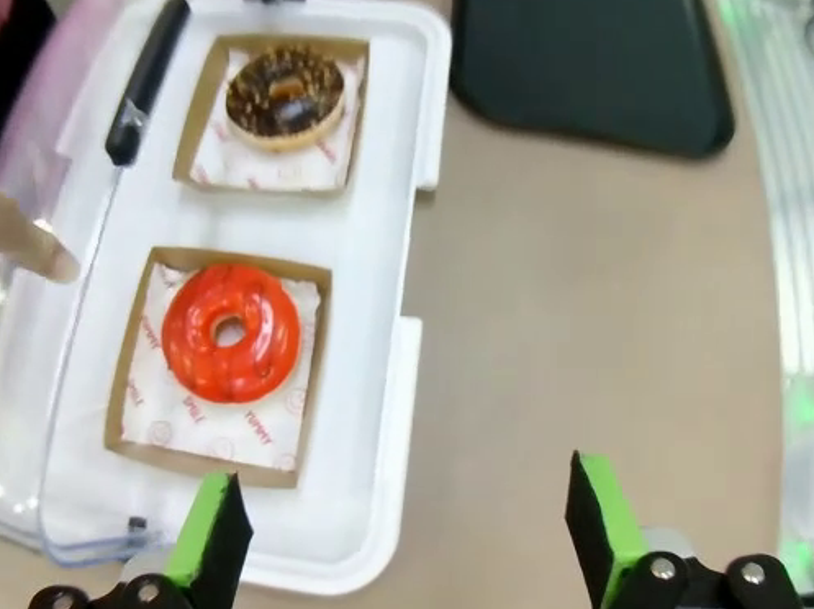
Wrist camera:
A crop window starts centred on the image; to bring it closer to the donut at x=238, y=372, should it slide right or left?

left

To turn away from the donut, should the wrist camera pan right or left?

right

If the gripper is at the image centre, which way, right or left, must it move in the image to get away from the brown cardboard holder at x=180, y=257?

right

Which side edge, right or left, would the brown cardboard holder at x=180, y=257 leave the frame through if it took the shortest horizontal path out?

left

